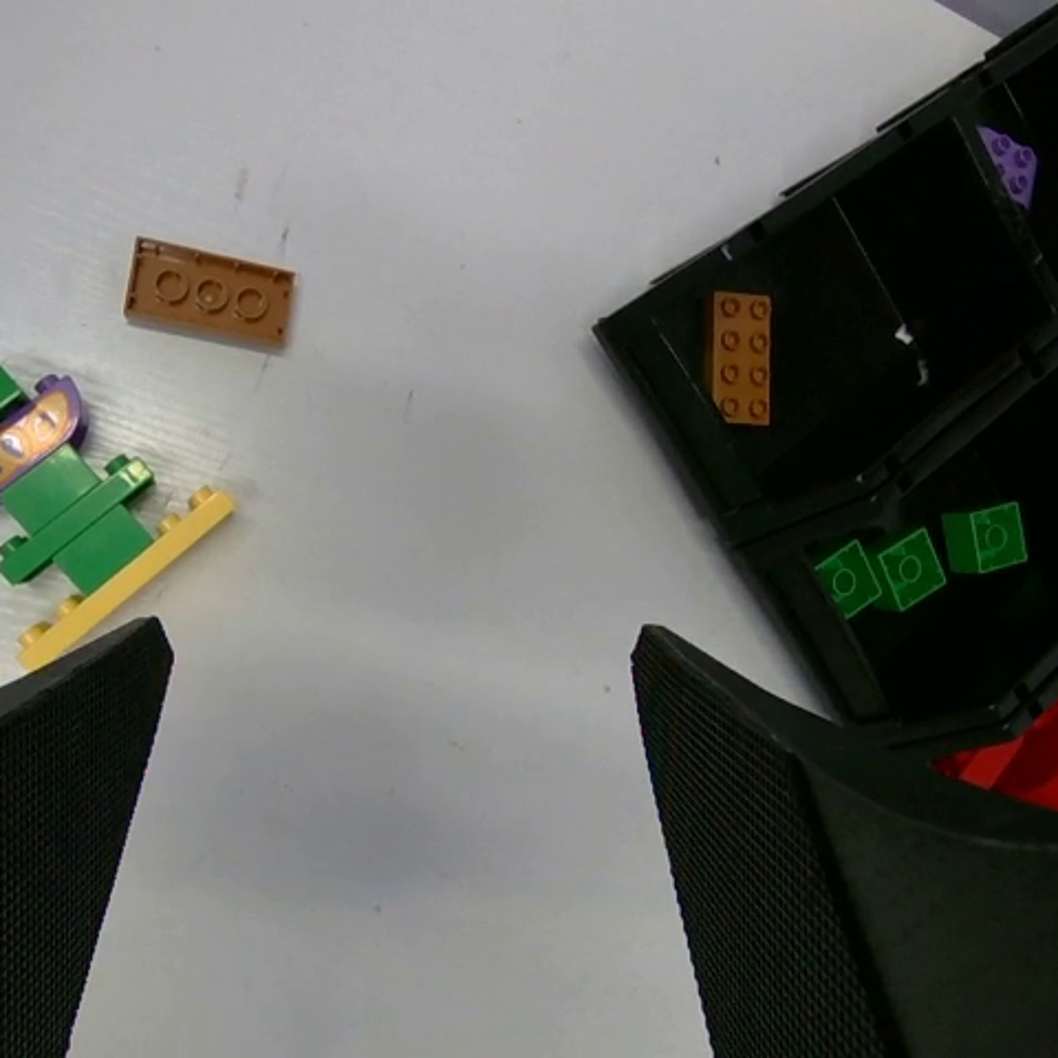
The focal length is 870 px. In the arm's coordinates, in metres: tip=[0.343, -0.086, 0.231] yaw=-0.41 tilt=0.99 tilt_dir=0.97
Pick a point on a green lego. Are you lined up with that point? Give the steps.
Green lego: at (986, 541)
Spot straight below the gripper: (266, 615)
Gap right in the image ≈ 0.360 m
Gap up in the image ≈ 0.043 m
Image right, in the arm's axes = (cos(yaw), sin(yaw)) = (cos(-0.41), sin(-0.41)) = (0.917, -0.399)
Image up, in the arm's axes = (-sin(yaw), cos(yaw)) = (0.399, 0.917)
Move = gap right * image right + gap up * image up = 0.360 * (0.917, -0.399) + 0.043 * (0.399, 0.917) = (0.347, -0.104) m
New position = tip + move = (0.343, -0.086) + (0.347, -0.104) = (0.690, -0.190) m
Length of the move = sqrt(0.347^2 + (-0.104)^2) = 0.362 m
Lined up (within 0.02 m)? 0.362 >= 0.02, so no
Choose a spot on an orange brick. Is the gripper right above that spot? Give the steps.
Orange brick: at (739, 358)
Spot straight below the gripper: (266, 615)
Gap right in the image ≈ 0.219 m
Gap up in the image ≈ 0.127 m
Image right, in the arm's axes = (cos(yaw), sin(yaw)) = (cos(-0.41), sin(-0.41)) = (0.917, -0.399)
Image up, in the arm's axes = (-sin(yaw), cos(yaw)) = (0.399, 0.917)
Move = gap right * image right + gap up * image up = 0.219 * (0.917, -0.399) + 0.127 * (0.399, 0.917) = (0.251, 0.029) m
New position = tip + move = (0.343, -0.086) + (0.251, 0.029) = (0.594, -0.057) m
Length of the move = sqrt(0.251^2 + 0.029^2) = 0.253 m
Lined up (within 0.02 m)? 0.253 >= 0.02, so no
